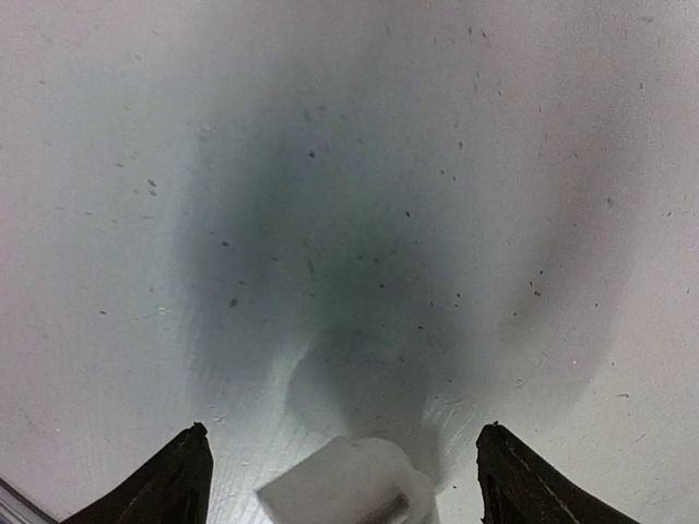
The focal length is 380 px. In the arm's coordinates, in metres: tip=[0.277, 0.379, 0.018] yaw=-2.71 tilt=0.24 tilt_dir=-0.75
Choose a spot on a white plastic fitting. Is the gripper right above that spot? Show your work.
White plastic fitting: pixel (357, 480)
Spot straight below the gripper: (355, 406)
Gap right in the image: about 0.001 m
Gap up in the image: about -0.019 m
Image right, in the arm's axes = (cos(yaw), sin(yaw)) = (cos(-2.71), sin(-2.71)) = (-0.908, -0.418)
Image up, in the arm's axes = (-sin(yaw), cos(yaw)) = (0.418, -0.908)
Move = gap right * image right + gap up * image up = 0.001 * (-0.908, -0.418) + (-0.019) * (0.418, -0.908) = (-0.009, 0.017) m
Goal = tip + move = (0.277, 0.379) + (-0.009, 0.017) = (0.268, 0.396) m
Length of the move = sqrt((-0.009)^2 + 0.017^2) = 0.019 m
Lined up (within 0.02 m)? 0.019 < 0.02, so yes
